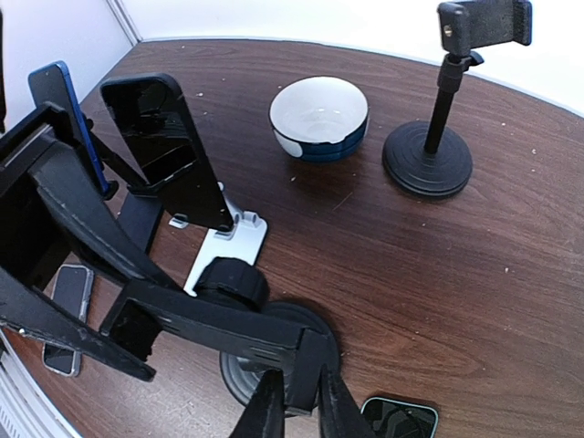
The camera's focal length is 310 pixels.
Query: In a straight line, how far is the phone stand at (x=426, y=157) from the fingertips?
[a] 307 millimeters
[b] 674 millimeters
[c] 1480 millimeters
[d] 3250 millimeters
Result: [a]
